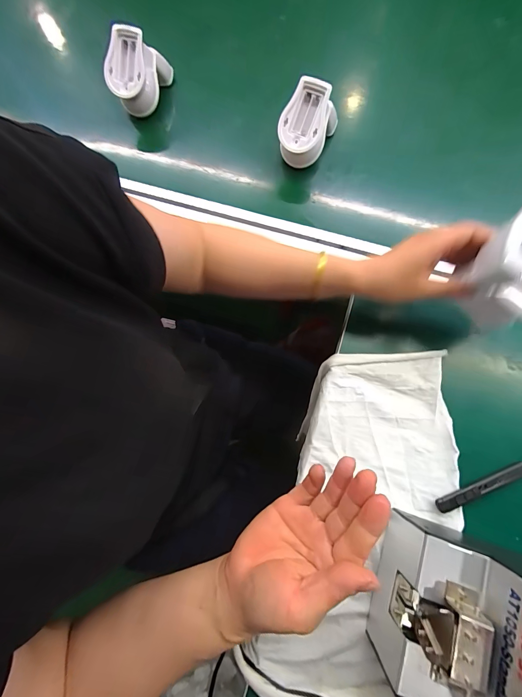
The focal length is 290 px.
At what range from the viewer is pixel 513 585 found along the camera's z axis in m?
0.226

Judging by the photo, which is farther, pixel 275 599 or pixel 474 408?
pixel 474 408

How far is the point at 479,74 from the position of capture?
752mm

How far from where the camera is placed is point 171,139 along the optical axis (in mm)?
1143

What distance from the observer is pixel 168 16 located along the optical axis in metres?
0.846

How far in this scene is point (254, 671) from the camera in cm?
30.2

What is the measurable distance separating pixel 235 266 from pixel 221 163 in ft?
3.333

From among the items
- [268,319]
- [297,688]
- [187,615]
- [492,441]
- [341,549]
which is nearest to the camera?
[341,549]

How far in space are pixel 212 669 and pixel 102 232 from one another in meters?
0.832

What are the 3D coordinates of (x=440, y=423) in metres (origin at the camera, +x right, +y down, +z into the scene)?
(0.219, 0.092, 0.356)

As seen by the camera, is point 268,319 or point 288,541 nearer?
point 288,541

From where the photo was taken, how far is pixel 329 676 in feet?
0.980

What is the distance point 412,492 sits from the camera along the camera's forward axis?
34.2 cm

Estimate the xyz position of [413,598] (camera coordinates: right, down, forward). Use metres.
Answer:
(0.134, 0.220, 0.257)

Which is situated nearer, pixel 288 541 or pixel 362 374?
pixel 288 541

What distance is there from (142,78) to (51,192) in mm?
381

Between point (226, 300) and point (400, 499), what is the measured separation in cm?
86.1

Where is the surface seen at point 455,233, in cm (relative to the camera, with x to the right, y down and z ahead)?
(19.8, -11.7, 29.7)

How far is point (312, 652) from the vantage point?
0.299 meters

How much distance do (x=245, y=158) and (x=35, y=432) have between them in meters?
1.191

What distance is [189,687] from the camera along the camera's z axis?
597 mm

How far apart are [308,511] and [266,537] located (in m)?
0.042

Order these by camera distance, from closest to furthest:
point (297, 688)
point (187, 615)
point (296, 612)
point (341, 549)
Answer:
point (296, 612) < point (341, 549) < point (187, 615) < point (297, 688)
